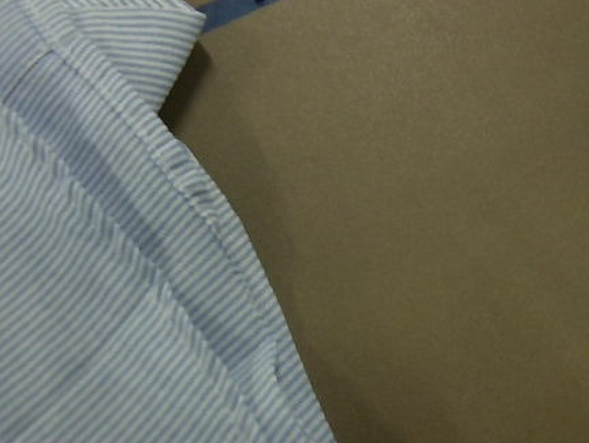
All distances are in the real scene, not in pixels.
A straight line from point (504, 107) to point (571, 417) would be 8.7 centimeters long.
Measured in 3D, the distance from point (309, 52) to point (577, 216) is 9.2 centimeters.
The camera's distance to point (99, 15) comes out to 18.8 centimeters.
Measured from the camera, the closer of point (71, 435) and point (504, 107) is point (71, 435).
Measured from the camera, the closer of point (571, 417) and point (297, 131) is point (571, 417).
The image puts point (577, 216) at a depth of 17.1 centimeters.
Point (309, 52) lies at roughly 19.6 centimeters from the camera.
